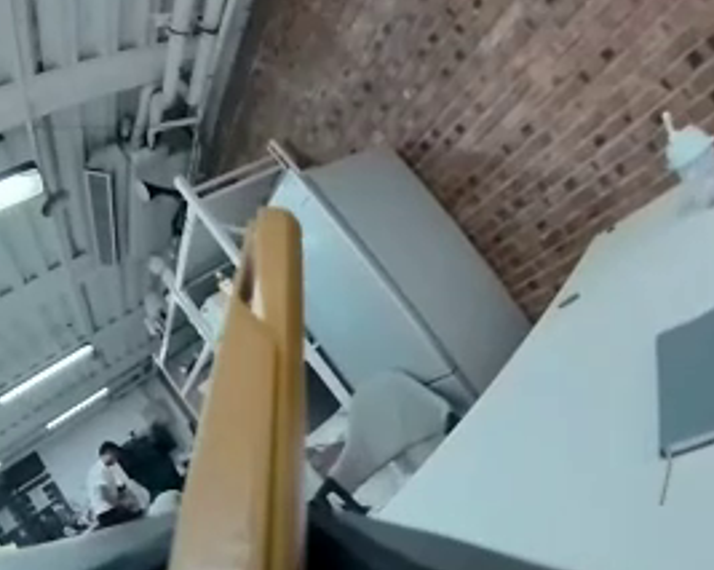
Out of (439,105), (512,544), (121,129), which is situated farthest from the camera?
(121,129)

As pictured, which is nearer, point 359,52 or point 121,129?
point 359,52

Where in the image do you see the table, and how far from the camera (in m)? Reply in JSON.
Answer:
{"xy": [619, 477], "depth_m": 0.355}

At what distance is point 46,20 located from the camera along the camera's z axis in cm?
138.5

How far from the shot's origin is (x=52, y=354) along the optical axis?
3.768 metres

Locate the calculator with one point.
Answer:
(236, 477)

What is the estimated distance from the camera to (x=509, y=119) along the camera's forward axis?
1431 mm

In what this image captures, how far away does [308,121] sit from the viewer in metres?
2.038

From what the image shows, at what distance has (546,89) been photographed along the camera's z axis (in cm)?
129.8

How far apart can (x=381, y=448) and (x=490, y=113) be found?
4.224ft

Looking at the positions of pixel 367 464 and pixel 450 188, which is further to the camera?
pixel 450 188

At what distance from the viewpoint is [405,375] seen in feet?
4.600

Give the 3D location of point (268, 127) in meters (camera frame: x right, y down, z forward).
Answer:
(-0.488, -0.929, 2.236)

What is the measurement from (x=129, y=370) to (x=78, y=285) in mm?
1593

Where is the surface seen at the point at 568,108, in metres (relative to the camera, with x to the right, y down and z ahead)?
(0.725, -0.586, 1.286)

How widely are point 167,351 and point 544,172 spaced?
3.493 m

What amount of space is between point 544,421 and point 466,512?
0.175 m

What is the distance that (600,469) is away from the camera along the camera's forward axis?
0.385 meters

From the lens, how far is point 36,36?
1.400m
